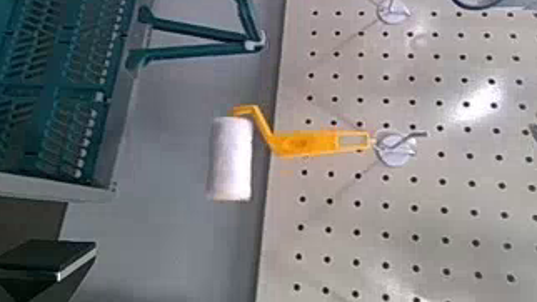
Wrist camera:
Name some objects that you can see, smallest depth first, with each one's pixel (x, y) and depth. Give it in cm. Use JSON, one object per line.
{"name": "yellow paint roller", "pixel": [232, 137], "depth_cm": 33.6}
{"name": "metal pegboard hook", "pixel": [392, 149], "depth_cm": 38.8}

